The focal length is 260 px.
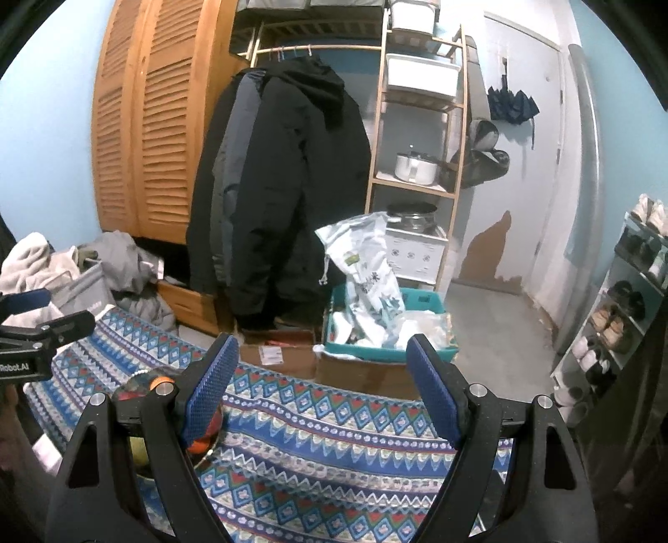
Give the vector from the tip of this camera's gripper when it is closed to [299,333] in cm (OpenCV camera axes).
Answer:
(-8.5, 19.1, 77.0)

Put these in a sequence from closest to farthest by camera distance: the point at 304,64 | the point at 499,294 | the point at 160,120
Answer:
the point at 304,64
the point at 160,120
the point at 499,294

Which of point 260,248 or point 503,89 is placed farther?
point 503,89

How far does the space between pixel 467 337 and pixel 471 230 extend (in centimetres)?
72.0

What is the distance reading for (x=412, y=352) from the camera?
104mm

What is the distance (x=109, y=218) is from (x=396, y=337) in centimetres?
129.5

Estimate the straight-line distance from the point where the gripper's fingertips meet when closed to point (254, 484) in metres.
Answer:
0.324

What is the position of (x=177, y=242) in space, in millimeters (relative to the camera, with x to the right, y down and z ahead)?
(-537, -103, 839)

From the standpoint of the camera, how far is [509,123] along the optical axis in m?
1.088

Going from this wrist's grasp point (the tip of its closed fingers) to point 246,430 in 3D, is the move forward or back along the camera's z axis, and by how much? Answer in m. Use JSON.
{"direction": "forward", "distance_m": 0.213}

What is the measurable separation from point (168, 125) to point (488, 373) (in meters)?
1.605

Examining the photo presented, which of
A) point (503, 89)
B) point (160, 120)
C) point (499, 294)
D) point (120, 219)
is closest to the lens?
point (160, 120)

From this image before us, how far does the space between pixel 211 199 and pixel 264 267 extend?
9.66 inches

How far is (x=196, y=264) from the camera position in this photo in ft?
2.425

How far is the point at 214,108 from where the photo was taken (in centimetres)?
63.1

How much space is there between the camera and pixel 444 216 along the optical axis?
97.3 centimetres

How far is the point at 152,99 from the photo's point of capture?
0.607 m

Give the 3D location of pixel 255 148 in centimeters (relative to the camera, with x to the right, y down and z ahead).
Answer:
(-17.0, -30.4, 58.2)

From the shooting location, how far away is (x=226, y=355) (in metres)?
0.096

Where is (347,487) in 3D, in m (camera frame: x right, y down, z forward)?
(0.038, 0.334, 0.290)

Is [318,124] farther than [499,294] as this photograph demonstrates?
No

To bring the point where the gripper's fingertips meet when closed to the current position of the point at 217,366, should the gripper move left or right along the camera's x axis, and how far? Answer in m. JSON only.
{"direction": "left", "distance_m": 0.041}

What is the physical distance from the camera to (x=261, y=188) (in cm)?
59.9

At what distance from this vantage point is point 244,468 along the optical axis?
0.285 metres

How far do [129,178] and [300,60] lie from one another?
774 millimetres

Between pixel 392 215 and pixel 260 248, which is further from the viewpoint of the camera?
pixel 392 215

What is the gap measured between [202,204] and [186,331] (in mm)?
642
